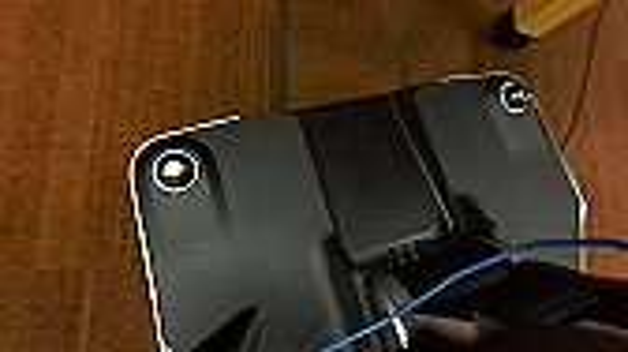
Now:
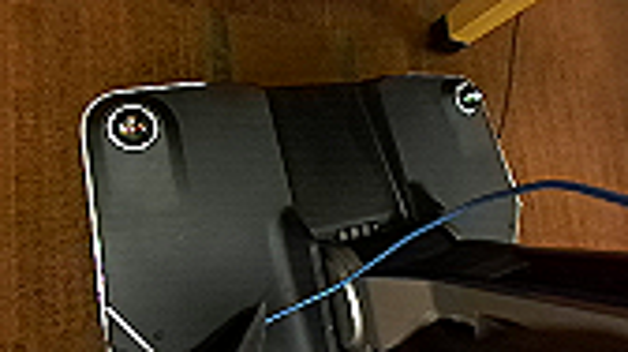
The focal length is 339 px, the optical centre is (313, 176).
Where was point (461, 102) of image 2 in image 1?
[507, 102]
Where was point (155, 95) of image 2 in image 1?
[195, 136]
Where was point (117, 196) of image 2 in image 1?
[167, 237]
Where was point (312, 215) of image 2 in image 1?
[354, 239]
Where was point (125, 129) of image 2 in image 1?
[168, 173]
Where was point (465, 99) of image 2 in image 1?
[511, 98]
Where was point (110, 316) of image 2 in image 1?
out of view
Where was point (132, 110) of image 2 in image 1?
[174, 155]
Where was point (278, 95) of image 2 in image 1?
[312, 118]
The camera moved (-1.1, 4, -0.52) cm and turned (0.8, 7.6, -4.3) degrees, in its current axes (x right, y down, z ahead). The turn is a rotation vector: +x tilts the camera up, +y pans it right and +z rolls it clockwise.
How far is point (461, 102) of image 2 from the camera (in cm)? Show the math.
Match in image 1: (507, 102)
Lens distortion: small
Corrected for the turn = (507, 102) rotated by (-0.8, -7.6, 4.3) degrees = (455, 124)
Shift in y = 124 - 102 = 22 px
Pixels from centre = 124 - 176 = -52 px
Depth = (focal length * move down - pixels from centre * move ahead) / shift = (339 * 4 - (-52) * (-0.52)) / 22 = (1356 - 27.04) / 22 = 1328.96 / 22 = 60.4 cm
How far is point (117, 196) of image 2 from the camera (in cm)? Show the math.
Match in image 1: (167, 237)
Lens distortion: small
Corrected for the turn = (167, 237) rotated by (-0.8, -7.6, 4.3) degrees = (105, 233)
Shift in y = 233 - 196 = 37 px
Pixels from centre = 233 - 176 = 57 px
Depth = (focal length * move down - pixels from centre * move ahead) / shift = (339 * 4 - 57 * (-0.52)) / 37 = (1356 - (-29.64)) / 37 = 1385.64 / 37 = 37.4 cm
